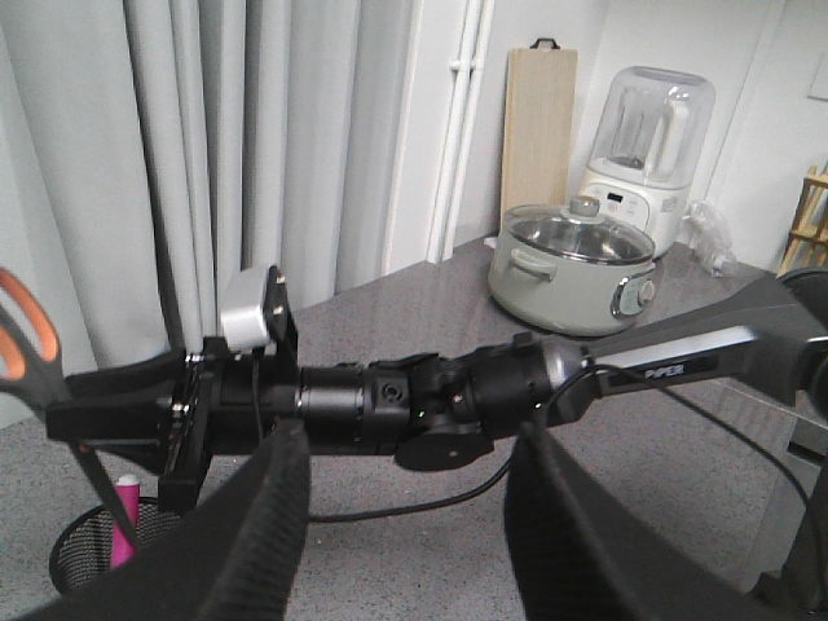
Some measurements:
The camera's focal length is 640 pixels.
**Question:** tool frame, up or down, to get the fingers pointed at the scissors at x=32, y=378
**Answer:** Down

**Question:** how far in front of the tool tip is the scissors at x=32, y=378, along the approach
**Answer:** 204 millimeters

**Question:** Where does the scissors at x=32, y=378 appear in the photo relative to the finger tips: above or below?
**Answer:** Above

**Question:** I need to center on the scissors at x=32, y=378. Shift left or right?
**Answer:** Left

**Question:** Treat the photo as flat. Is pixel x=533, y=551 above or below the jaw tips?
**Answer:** Below

